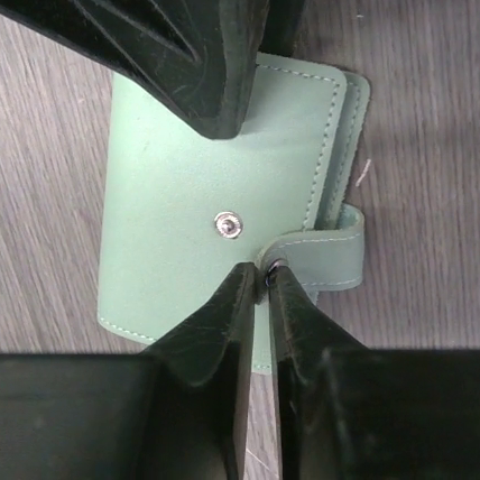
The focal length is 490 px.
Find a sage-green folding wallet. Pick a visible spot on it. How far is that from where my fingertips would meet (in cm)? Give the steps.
Where the fingertips would meet: pixel (259, 276), depth: about 14.9 cm
Sage-green folding wallet: pixel (217, 204), depth: about 15.2 cm
Ahead = object depth - fingertip depth = 15.2 - 14.9 = 0.3 cm
Right of the fingertips: about -1.3 cm
Down from the fingertips: about -2.2 cm
Straight-line distance = sqrt(ahead^2 + right^2 + down^2) = sqrt(0.3^2 + (-1.3)^2 + (-2.2)^2) = 2.6 cm
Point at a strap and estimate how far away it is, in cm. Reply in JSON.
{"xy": [322, 255], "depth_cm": 14.9}
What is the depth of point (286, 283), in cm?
12.4
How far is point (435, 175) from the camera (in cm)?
15.2
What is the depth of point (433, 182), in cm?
15.3
